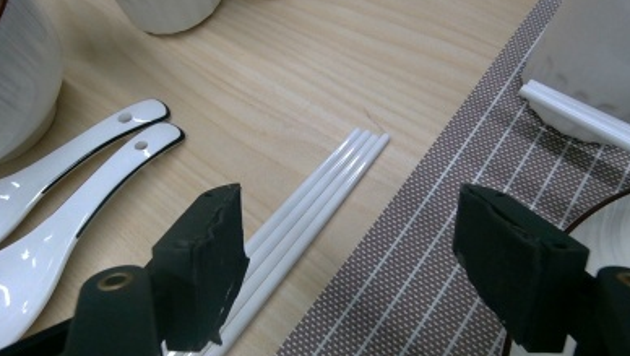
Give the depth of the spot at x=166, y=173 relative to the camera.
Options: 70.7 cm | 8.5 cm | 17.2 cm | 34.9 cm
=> 17.2 cm
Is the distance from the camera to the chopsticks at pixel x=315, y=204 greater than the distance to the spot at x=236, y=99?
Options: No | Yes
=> No
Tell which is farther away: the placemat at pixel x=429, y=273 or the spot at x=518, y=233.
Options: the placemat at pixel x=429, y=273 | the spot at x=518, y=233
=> the placemat at pixel x=429, y=273
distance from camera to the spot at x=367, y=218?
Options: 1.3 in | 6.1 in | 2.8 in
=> 6.1 in
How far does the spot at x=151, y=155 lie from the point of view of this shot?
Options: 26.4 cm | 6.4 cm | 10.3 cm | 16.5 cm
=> 16.5 cm
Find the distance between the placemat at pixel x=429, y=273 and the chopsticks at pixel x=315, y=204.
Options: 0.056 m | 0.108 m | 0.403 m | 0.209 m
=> 0.056 m
